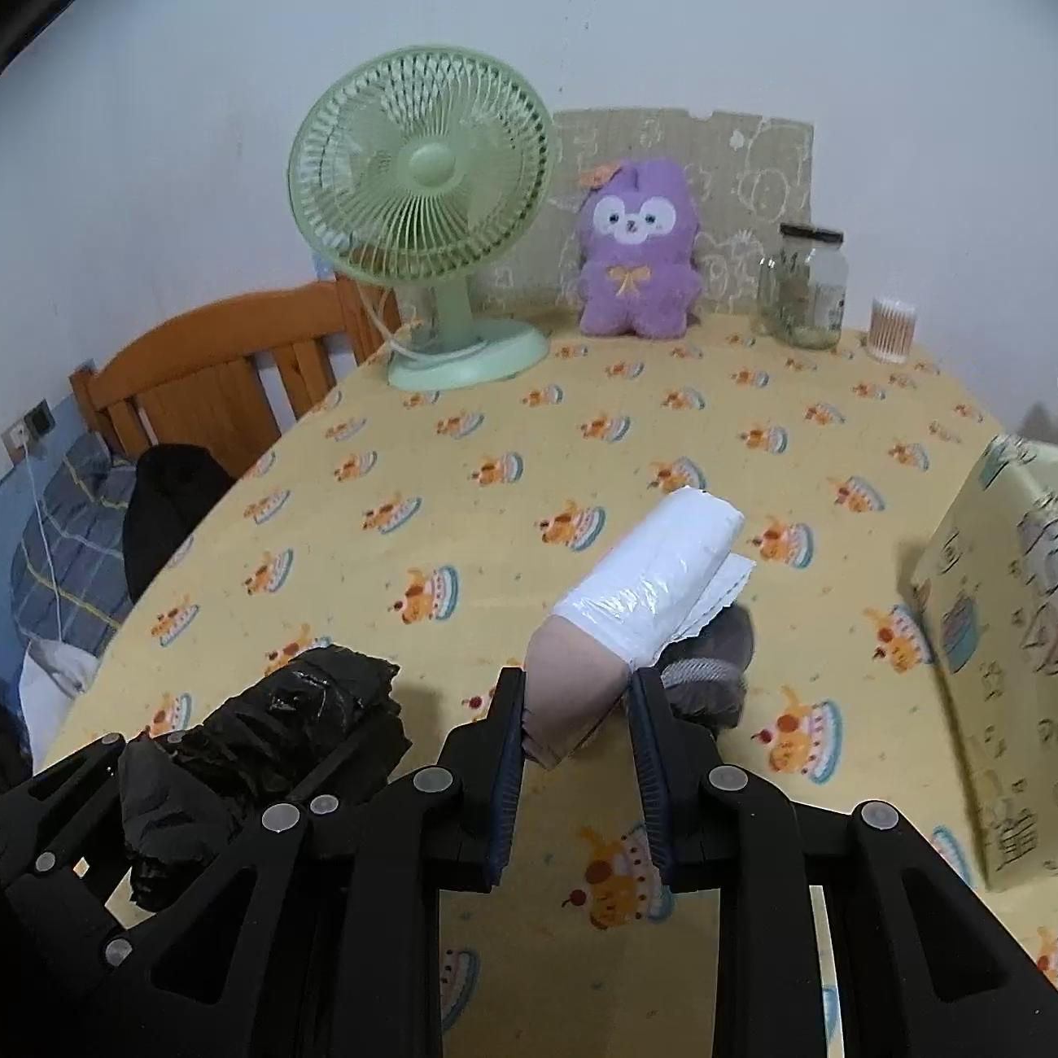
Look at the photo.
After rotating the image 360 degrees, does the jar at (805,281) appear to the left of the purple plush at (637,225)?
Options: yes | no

no

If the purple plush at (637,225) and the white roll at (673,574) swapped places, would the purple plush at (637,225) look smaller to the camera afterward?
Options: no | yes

no

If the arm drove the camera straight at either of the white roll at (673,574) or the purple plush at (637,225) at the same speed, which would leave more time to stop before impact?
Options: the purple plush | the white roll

the purple plush

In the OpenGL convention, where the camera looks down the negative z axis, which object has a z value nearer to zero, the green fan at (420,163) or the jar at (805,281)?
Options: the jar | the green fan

the green fan

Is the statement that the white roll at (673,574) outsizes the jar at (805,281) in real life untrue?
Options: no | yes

yes

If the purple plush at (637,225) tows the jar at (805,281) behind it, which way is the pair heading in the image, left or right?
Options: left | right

left

